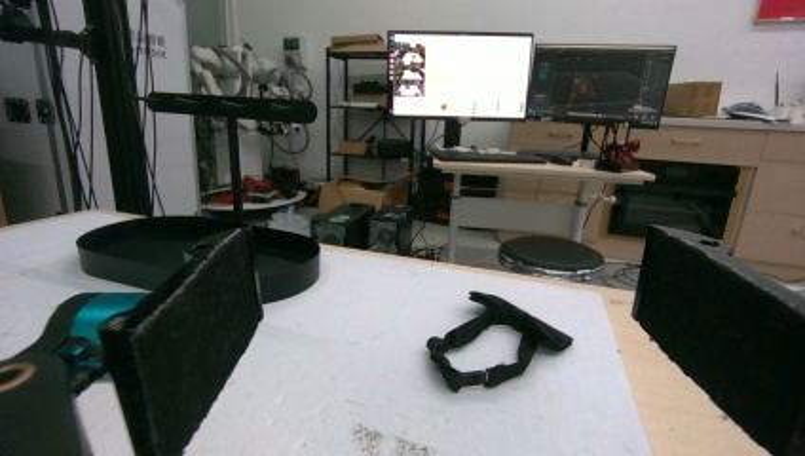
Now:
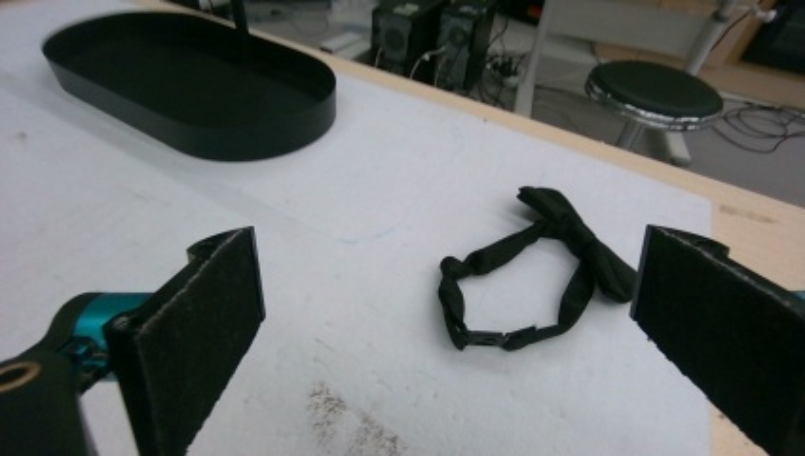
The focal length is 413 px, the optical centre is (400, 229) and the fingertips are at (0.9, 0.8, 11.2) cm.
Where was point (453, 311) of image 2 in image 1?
[445, 364]
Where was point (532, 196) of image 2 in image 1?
[479, 296]
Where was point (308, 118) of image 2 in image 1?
[301, 273]
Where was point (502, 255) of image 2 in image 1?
[468, 333]
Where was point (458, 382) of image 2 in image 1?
[460, 411]
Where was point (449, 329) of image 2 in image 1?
[445, 377]
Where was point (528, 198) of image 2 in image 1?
[477, 297]
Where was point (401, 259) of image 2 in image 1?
[396, 348]
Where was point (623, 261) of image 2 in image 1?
[551, 325]
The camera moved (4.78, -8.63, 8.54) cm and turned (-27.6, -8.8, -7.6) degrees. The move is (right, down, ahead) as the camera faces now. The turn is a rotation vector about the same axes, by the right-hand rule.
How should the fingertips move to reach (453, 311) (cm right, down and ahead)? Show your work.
Same point in image 1: (445, 364)
Lens distortion: small
With the camera's turn undone = (445, 364) rotated by (27.6, 8.8, 7.6) degrees = (504, 170)
Disparity in y = 170 - 311 = -141 px
Pixels from centre = 170 - 229 = -59 px
Depth = (focal length · move down - pixels from centre · move ahead) / disparity = (413 · (-8.63) - (-59) · 8.54) / (-141) = (-3564.19 - (-503.86)) / (-141) = -3060.33 / (-141) = 21.7 cm
Right of the camera = (x - centre x) · depth / focal length = (453 - 400) · 21.7 / 413 = 2.8 cm
Down from the camera = (y - centre y) · depth / focal length = (311 - 229) · 21.7 / 413 = 4.3 cm
Offset = (right, down, depth) - fingertips = (2.8, 4.3, 21.7) - (0.9, 0.8, 11.2) = (1.9, 3.5, 10.5) cm
Would the fingertips close on that exact spot? no
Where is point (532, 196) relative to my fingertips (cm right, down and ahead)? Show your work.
Same point in image 1: (479, 296)
Lens distortion: small
With the camera's turn undone = (479, 296) rotated by (27.6, 8.8, 7.6) degrees = (556, 106)
Disparity in y = 106 - 196 = -90 px
Pixels from centre = 106 - 229 = -123 px
Depth = (focal length · move down - pixels from centre · move ahead) / disparity = (413 · (-8.63) - (-123) · 8.54) / (-90) = (-3564.19 - (-1050.42)) / (-90) = -2513.77 / (-90) = 27.9 cm
Right of the camera = (x - centre x) · depth / focal length = (532 - 400) · 27.9 / 413 = 8.9 cm
Down from the camera = (y - centre y) · depth / focal length = (196 - 229) · 27.9 / 413 = -2.2 cm
Offset = (right, down, depth) - fingertips = (8.9, -2.2, 27.9) - (0.9, 0.8, 11.2) = (8.0, -3.0, 16.7) cm
Would the fingertips close on that exact spot? no
